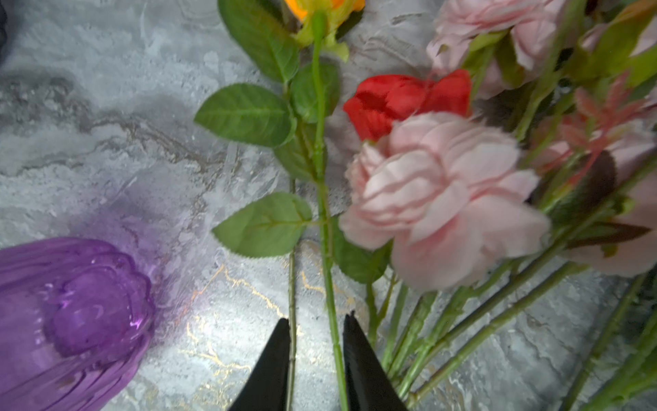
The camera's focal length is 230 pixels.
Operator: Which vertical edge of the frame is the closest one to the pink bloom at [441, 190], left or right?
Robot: Right.
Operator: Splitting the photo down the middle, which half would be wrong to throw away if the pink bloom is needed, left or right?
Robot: Right.
